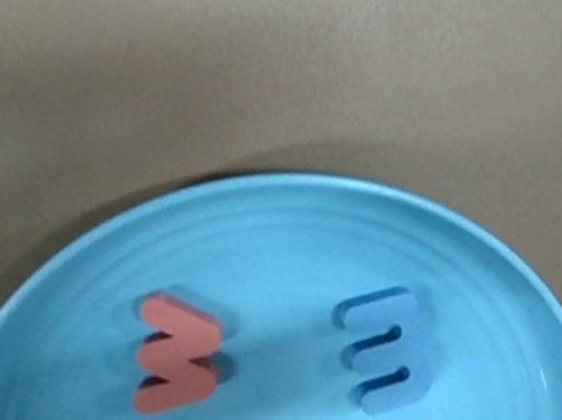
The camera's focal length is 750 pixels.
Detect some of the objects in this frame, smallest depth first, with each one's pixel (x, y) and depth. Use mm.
red foam number: [179, 364]; 222 mm
blue foam number: [390, 324]; 235 mm

